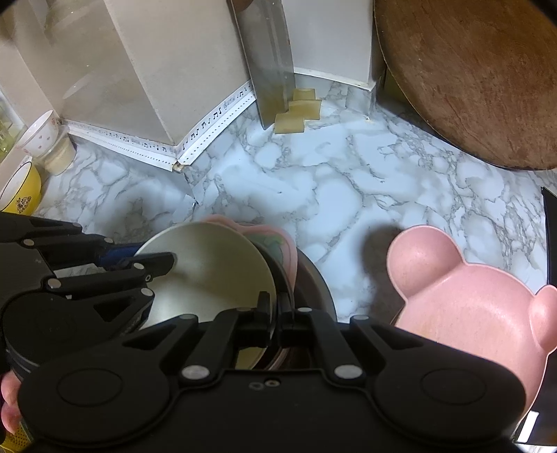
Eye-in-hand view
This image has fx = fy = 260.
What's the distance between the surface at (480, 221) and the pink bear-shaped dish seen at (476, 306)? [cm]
Approximately 13.6 cm.
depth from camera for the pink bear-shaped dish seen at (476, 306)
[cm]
Its depth is about 18.2 cm.
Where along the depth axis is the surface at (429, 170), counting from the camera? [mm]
301 mm or so.
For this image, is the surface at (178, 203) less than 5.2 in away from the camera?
No
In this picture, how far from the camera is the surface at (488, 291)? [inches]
Looks like 6.9 in.
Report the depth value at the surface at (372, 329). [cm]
Approximately 8.0 cm.
